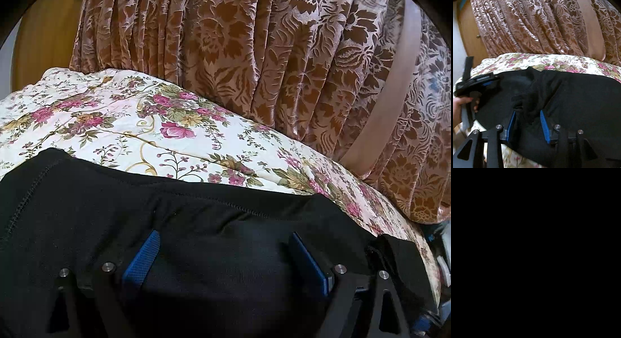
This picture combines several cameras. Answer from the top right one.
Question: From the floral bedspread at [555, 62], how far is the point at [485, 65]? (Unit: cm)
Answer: 65.9

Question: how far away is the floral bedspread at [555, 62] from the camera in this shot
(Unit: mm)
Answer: 383

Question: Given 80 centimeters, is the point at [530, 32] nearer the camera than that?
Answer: Yes.

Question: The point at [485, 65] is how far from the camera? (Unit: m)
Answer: 0.659

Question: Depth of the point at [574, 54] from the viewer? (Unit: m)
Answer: 0.484

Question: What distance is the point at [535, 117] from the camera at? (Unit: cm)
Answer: 12.7

